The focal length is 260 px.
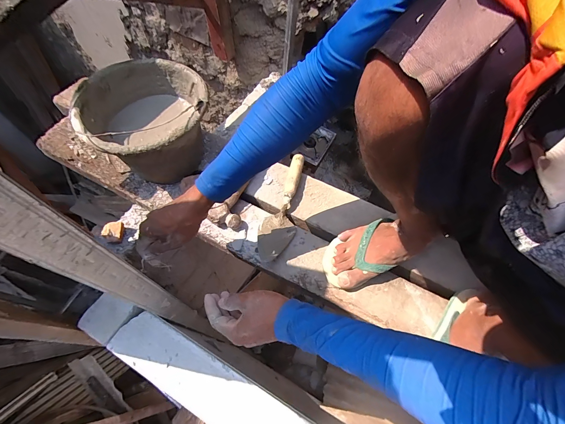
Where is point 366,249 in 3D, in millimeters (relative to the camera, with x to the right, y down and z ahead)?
(167, 74, 525)

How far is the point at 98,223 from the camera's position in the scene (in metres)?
1.961

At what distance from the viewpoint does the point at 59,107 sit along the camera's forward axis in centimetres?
71.8

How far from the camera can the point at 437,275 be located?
0.541 metres

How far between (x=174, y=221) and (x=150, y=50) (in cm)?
116.0

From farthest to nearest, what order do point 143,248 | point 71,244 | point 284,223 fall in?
point 284,223 > point 143,248 > point 71,244

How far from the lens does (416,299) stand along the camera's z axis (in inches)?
21.46

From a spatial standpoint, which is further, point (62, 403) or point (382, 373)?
point (62, 403)

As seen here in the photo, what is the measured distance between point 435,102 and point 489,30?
4.6 cm

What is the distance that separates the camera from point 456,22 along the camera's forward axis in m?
0.172

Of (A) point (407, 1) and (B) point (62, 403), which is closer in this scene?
(A) point (407, 1)

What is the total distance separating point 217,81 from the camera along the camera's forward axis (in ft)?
3.707

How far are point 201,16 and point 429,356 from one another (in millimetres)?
1137

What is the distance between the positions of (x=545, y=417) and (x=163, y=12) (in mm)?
1367

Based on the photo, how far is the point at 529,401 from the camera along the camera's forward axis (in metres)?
0.202

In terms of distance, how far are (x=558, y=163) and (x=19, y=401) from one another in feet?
6.200

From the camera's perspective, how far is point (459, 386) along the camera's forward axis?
228mm

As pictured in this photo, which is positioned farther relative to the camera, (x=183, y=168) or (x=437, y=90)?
(x=183, y=168)

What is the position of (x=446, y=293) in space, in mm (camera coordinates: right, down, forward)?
(339, 169, 546)

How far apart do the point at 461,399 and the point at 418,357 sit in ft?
0.142

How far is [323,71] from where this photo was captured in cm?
31.3

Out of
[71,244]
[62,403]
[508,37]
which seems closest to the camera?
[508,37]

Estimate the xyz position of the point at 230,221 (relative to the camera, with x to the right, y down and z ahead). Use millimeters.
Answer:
(-109, 21, 554)
